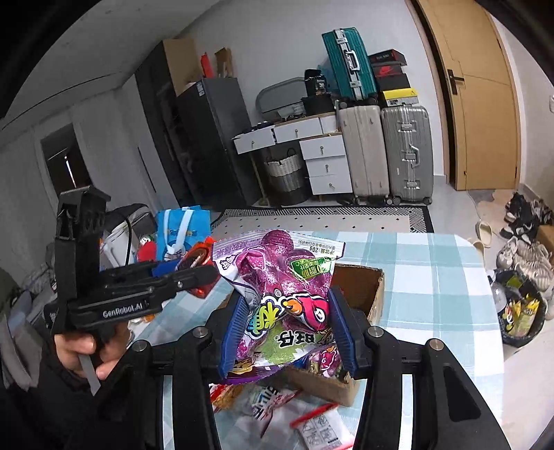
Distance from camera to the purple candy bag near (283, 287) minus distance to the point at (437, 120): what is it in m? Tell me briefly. Estimated -1.32 metres.
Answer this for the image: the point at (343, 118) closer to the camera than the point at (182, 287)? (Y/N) N
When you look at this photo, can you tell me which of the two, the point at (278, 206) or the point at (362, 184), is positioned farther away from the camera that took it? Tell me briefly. The point at (278, 206) is farther.
